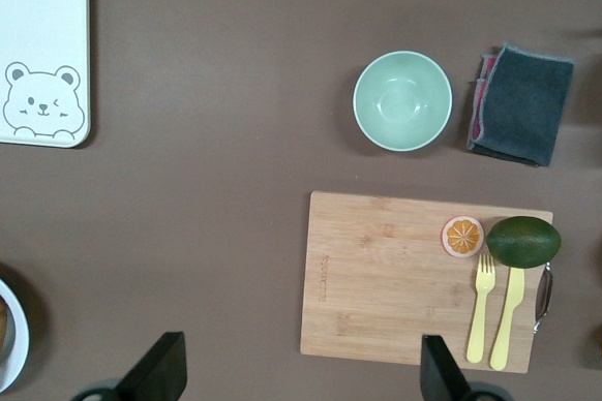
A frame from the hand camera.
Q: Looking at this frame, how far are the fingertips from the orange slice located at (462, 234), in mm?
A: 424 millimeters
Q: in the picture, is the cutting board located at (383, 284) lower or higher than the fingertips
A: higher
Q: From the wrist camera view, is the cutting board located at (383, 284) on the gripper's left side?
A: no
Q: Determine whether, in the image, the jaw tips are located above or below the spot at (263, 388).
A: above
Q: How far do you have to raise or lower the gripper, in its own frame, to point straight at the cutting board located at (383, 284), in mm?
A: 107 millimeters down
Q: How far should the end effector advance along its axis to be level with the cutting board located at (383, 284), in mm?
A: 389 millimeters
